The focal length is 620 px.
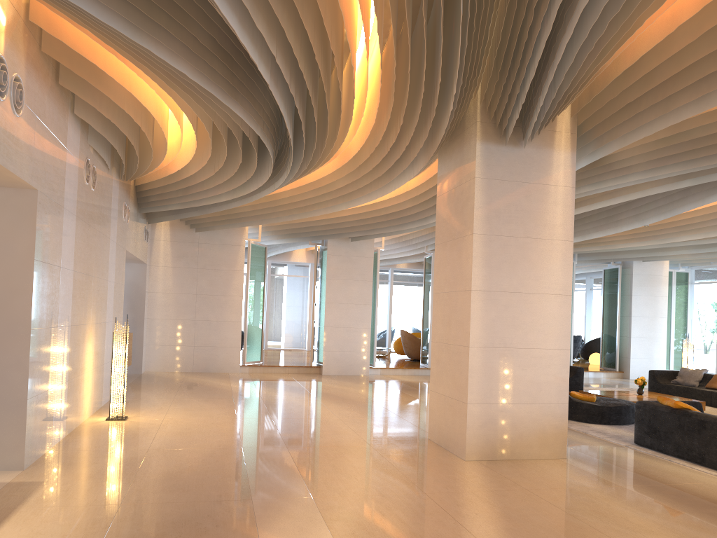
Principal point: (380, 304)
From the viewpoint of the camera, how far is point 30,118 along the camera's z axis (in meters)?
5.47

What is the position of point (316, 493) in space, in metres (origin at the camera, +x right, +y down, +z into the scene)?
(-0.54, 1.62, 5.35)

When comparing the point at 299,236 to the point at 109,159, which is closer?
the point at 109,159

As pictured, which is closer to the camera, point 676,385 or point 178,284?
point 676,385

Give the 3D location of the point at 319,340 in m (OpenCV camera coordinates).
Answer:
(-1.63, 0.97, 16.72)

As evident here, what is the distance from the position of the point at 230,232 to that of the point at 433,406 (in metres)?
9.65

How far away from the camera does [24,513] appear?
4.56 metres

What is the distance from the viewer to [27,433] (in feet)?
19.0

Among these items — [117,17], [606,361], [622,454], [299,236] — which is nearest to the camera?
[117,17]

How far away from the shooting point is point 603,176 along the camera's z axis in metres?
8.73

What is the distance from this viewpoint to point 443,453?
23.4 ft

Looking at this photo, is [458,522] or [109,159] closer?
[458,522]

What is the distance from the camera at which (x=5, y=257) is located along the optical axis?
18.7 ft

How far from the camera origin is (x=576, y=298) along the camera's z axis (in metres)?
26.1

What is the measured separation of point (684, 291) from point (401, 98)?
15.5 meters

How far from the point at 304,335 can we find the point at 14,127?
61.7 ft

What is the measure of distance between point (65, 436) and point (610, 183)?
25.5 ft

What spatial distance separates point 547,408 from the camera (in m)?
7.07

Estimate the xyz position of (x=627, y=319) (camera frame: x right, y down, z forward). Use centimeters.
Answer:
(743, 45, 1862)

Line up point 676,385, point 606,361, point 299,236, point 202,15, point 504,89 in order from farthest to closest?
1. point 606,361
2. point 299,236
3. point 676,385
4. point 504,89
5. point 202,15

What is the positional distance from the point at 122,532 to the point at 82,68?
15.0 ft

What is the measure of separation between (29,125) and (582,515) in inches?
227

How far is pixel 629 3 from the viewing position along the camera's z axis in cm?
443
